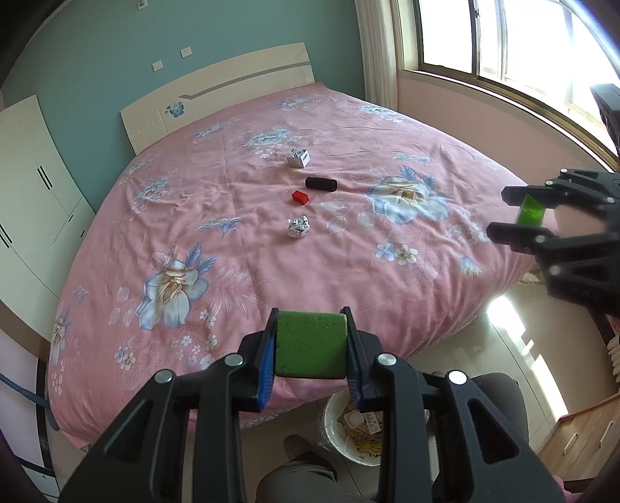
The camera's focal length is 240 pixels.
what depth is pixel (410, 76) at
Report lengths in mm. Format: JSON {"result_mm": 1416}
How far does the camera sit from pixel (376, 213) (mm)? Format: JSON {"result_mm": 519}
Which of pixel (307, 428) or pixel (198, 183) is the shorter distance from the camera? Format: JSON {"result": "pixel (307, 428)"}
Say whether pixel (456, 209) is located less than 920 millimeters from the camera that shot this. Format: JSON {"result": true}
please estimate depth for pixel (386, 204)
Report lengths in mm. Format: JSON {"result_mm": 534}
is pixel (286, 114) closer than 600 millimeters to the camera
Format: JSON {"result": false}
